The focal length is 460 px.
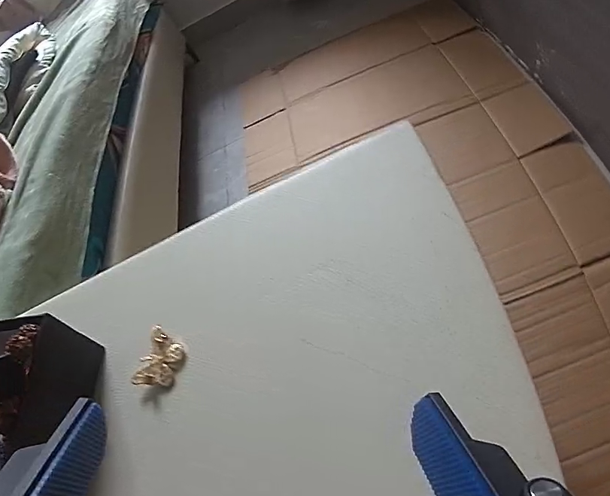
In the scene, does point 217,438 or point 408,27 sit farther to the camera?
point 408,27

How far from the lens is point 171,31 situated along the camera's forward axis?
1431 millimetres

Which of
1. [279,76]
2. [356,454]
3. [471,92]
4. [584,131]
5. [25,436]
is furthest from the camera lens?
[279,76]

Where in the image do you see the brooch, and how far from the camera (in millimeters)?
[158, 365], 280 millimeters

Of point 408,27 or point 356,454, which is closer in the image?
point 356,454

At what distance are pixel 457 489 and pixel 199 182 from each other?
1157 mm

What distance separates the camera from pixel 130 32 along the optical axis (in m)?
1.088

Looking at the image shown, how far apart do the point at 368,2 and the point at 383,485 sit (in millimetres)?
1473

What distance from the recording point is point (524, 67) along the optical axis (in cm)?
89.3

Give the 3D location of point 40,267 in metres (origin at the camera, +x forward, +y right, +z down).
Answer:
(0.520, -0.335, 0.022)

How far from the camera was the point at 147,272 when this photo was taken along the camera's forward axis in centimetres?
34.5

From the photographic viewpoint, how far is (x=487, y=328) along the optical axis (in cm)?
20.6

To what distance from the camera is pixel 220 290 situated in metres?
0.299

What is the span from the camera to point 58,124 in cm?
69.4

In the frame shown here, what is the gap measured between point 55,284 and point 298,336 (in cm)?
42.4

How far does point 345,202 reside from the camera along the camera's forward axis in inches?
11.47

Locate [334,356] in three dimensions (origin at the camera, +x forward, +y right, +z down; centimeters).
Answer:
(23.7, 1.6, 5.6)

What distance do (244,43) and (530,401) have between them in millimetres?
1597
